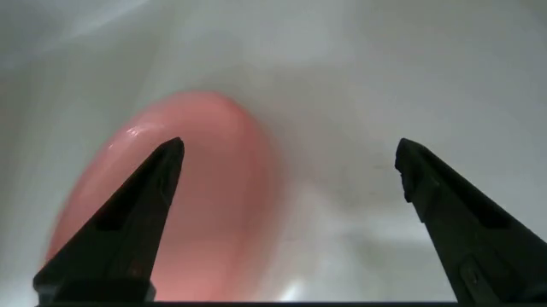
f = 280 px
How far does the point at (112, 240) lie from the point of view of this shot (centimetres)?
7.1
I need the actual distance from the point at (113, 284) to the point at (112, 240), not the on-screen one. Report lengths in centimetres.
1.4
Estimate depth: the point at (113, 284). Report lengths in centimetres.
6.1
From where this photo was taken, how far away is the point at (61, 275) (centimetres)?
6.3
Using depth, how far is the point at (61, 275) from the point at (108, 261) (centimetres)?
1.0
